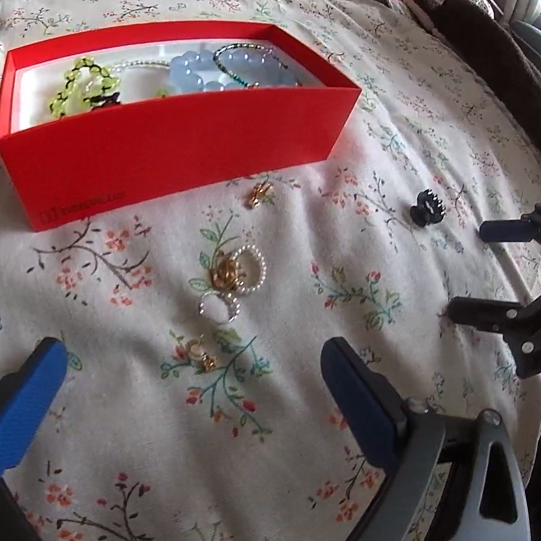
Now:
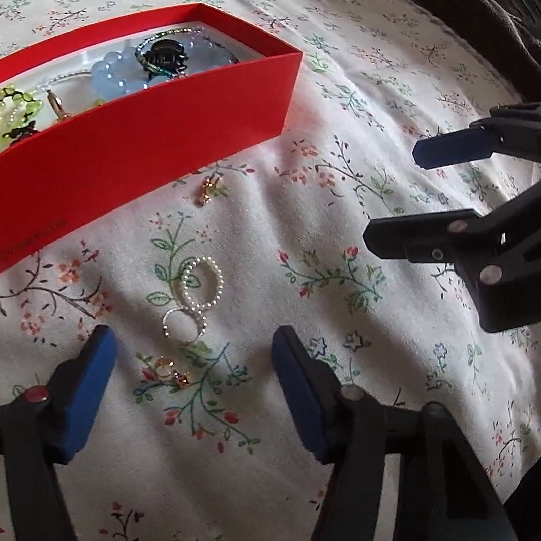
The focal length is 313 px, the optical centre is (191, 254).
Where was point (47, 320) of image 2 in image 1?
[85, 278]
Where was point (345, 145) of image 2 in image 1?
[382, 182]
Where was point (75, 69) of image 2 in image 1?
[152, 59]
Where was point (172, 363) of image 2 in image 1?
[202, 345]
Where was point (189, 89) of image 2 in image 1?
[257, 101]
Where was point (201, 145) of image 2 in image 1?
[258, 153]
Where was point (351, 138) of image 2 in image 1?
[387, 176]
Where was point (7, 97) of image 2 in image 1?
[84, 67]
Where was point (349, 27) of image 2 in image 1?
[398, 73]
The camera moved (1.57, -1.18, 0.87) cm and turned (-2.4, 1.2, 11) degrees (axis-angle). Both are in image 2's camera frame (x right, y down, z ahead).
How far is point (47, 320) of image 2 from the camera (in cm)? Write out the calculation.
Match in image 1: (85, 278)
Lens distortion: too large to triangulate
Depth ≈ 11.7 cm
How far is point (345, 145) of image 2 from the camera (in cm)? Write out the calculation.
Match in image 1: (382, 182)
Lens distortion: too large to triangulate
Depth ≈ 16.7 cm
